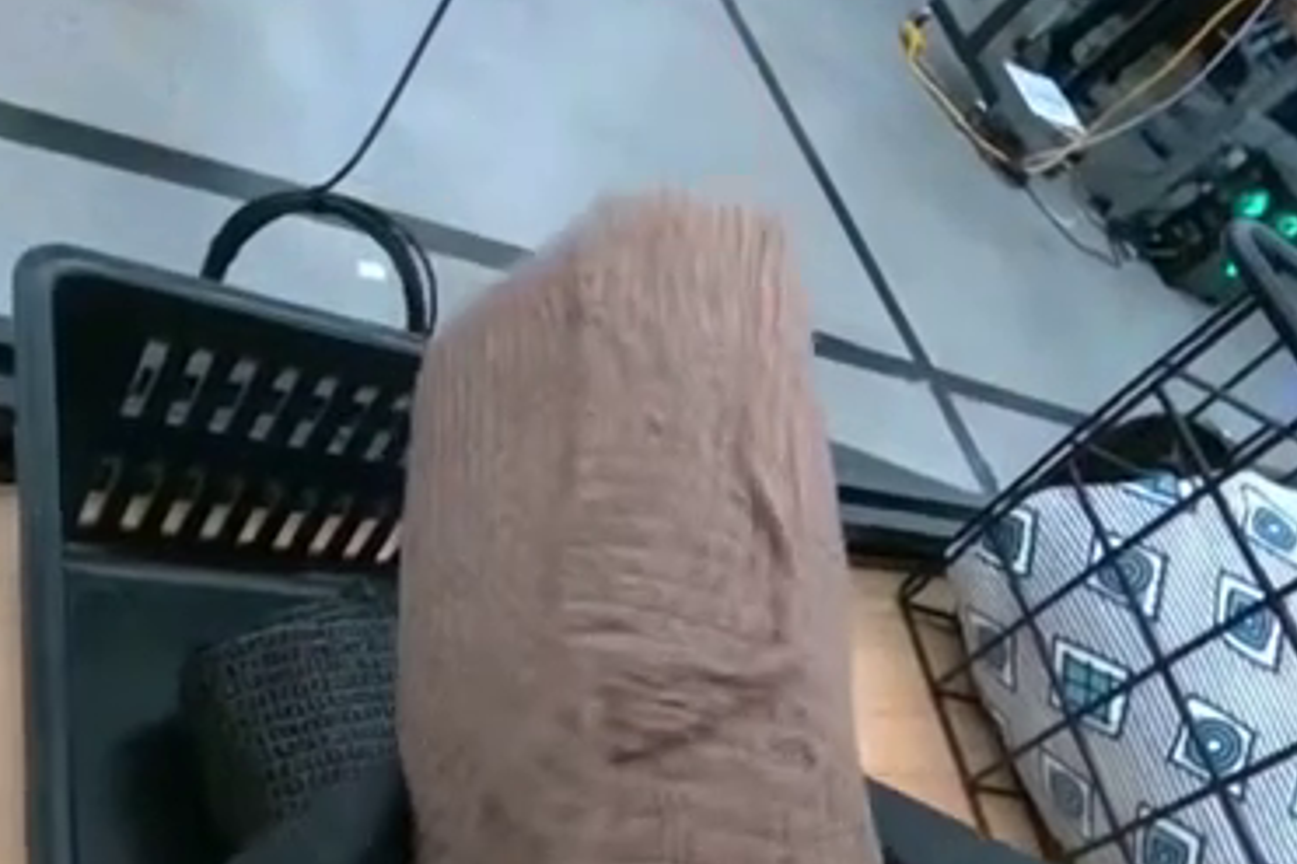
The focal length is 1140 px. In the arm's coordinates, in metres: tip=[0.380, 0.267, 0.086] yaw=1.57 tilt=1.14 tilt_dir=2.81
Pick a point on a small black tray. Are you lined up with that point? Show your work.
Small black tray: at (117, 757)
Where the gripper would land if lowered vertically: (593, 793)
Error right in the image ~ -0.025 m
Error up in the image ~ 0.034 m
Image right, in the arm's axes = (cos(yaw), sin(yaw)) = (cos(1.57), sin(1.57)) = (0.001, 1.000)
Image up, in the arm's axes = (-sin(yaw), cos(yaw)) = (-1.000, 0.001)
Move = error right * image right + error up * image up = -0.025 * (0.001, 1.000) + 0.034 * (-1.000, 0.001) = (-0.034, -0.025) m
Goal = tip + move = (0.380, 0.267) + (-0.034, -0.025) = (0.346, 0.242) m
Distance to move = sqrt((-0.034)**2 + (-0.025)**2) = 0.042 m
Lined up (within 0.02 m)? 0.042 >= 0.02, so no
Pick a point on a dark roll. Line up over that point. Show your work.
Dark roll: at (291, 708)
Where the gripper would land if lowered vertically: (593, 793)
Error right in the image ~ -0.007 m
Error up in the image ~ 0.038 m
Image right, in the arm's axes = (cos(yaw), sin(yaw)) = (cos(1.57), sin(1.57)) = (0.001, 1.000)
Image up, in the arm's axes = (-sin(yaw), cos(yaw)) = (-1.000, 0.001)
Move = error right * image right + error up * image up = -0.007 * (0.001, 1.000) + 0.038 * (-1.000, 0.001) = (-0.038, -0.007) m
Goal = tip + move = (0.380, 0.267) + (-0.038, -0.007) = (0.342, 0.260) m
Distance to move = sqrt((-0.038)**2 + (-0.007)**2) = 0.039 m
Lined up before moving (within 0.02 m)? 0.039 >= 0.02, so no
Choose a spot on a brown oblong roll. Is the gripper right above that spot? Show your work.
Brown oblong roll: at (638, 652)
Where the gripper would land if lowered vertically: (593, 793)
Error right in the image ~ -0.018 m (measured in the arm's xy plane; from this camera angle, the point appears right of the landing spot)
Error up in the image ~ -0.007 m (measured in the arm's xy plane; from this camera angle, the point appears above the landing spot)
Image right, in the arm's axes = (cos(yaw), sin(yaw)) = (cos(1.57), sin(1.57)) = (0.001, 1.000)
Image up, in the arm's axes = (-sin(yaw), cos(yaw)) = (-1.000, 0.001)
Move = error right * image right + error up * image up = -0.018 * (0.001, 1.000) + (-0.007) * (-1.000, 0.001) = (0.007, -0.018) m
Goal = tip + move = (0.380, 0.267) + (0.007, -0.018) = (0.387, 0.249) m
Distance to move = sqrt(0.007**2 + (-0.018)**2) = 0.019 m
Lined up (within 0.02 m)? 0.019 < 0.02, so yes
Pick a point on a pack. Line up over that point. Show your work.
Pack: at (1253, 739)
Where the gripper would land if lowered vertically: (593, 793)
Error right in the image ~ 0.206 m
Error up in the image ~ 0.082 m
Image right, in the arm's axes = (cos(yaw), sin(yaw)) = (cos(1.57), sin(1.57)) = (0.001, 1.000)
Image up, in the arm's axes = (-sin(yaw), cos(yaw)) = (-1.000, 0.001)
Move = error right * image right + error up * image up = 0.206 * (0.001, 1.000) + 0.082 * (-1.000, 0.001) = (-0.082, 0.206) m
Goal = tip + move = (0.380, 0.267) + (-0.082, 0.206) = (0.298, 0.473) m
Distance to move = sqrt((-0.082)**2 + 0.206**2) = 0.222 m
Lined up before moving (within 0.02 m)? 0.222 >= 0.02, so no
